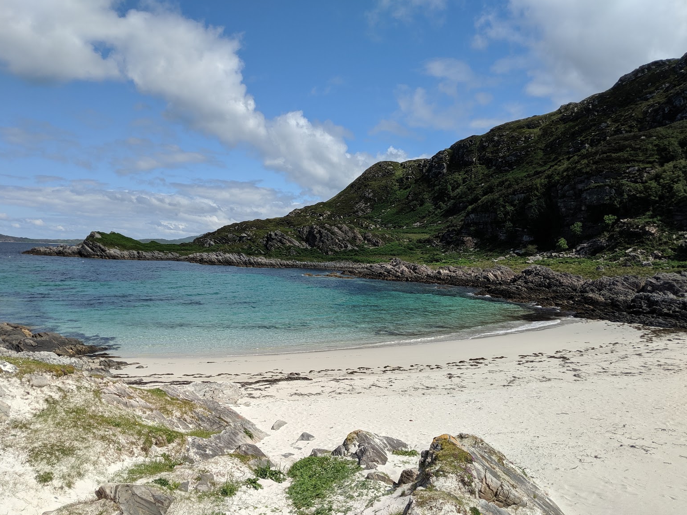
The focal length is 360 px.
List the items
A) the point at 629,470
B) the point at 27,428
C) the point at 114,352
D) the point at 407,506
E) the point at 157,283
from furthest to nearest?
the point at 157,283 → the point at 114,352 → the point at 629,470 → the point at 27,428 → the point at 407,506

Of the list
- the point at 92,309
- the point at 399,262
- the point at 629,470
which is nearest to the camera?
the point at 629,470

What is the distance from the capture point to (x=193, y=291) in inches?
1890

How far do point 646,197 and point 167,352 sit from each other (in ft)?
246

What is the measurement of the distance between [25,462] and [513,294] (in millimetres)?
47872

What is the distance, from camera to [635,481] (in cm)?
851

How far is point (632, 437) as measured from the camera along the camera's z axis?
10635mm

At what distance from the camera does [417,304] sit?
41.9 meters

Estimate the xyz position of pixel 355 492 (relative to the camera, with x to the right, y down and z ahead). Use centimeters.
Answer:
(24, 462, 702)

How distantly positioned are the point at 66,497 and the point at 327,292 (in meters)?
46.0

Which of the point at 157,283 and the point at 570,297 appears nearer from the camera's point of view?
the point at 570,297

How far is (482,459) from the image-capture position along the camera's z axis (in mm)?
7307

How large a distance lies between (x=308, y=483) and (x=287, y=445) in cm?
297

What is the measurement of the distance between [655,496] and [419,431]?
5640mm

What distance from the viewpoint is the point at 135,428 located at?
824 centimetres

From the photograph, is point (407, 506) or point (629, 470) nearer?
point (407, 506)

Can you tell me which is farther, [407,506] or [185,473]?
[185,473]

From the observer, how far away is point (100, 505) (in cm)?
589

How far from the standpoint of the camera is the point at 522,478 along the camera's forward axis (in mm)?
7741

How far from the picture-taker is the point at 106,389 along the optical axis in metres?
9.37

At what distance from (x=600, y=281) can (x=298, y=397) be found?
132ft

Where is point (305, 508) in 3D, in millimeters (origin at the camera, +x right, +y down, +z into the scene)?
(-709, 4715, 6721)

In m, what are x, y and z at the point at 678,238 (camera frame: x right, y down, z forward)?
(46.65, -2.61, 49.88)
